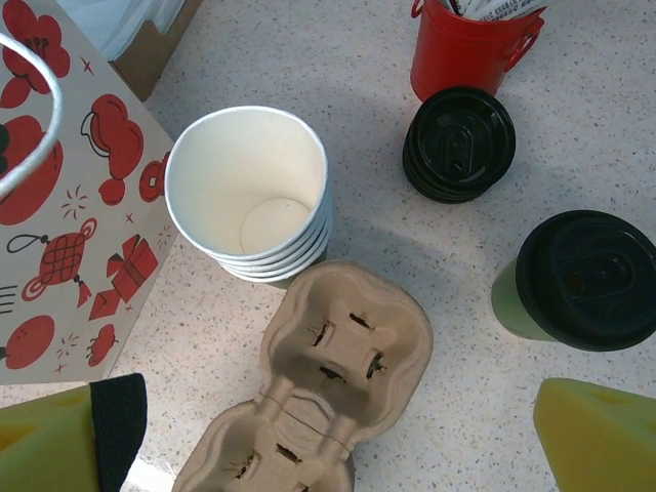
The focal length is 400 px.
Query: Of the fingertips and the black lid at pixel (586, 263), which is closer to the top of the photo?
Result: The black lid at pixel (586, 263).
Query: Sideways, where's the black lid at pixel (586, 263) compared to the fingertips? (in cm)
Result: 15.3 cm to the right.
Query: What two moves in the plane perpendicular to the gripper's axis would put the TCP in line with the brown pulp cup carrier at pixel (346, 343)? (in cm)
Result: 1.1 cm to the right, then 12.8 cm down.
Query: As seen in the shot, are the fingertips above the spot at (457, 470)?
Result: Yes.
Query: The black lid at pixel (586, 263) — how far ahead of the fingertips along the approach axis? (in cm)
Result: 14.4 cm.
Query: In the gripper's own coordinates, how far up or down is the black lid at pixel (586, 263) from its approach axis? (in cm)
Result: 4.1 cm down.
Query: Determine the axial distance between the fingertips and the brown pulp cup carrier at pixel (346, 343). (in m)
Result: 0.175 m.
